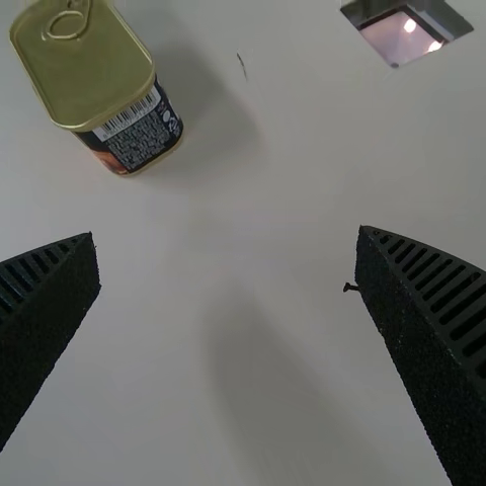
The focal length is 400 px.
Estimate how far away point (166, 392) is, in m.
0.180
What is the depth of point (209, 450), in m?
0.167
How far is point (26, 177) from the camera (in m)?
0.244
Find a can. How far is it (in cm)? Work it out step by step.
Pixel: (85, 66)
Opposite edges: (46, 109), (148, 52)
Apparent span = √((148 - 46)² + (109 - 52)²) = 117 px
True span ≈ 5.7 cm
Distance from the camera = focal length × true span / apparent span = 400 × 5.7 / 117 = 19.5 cm
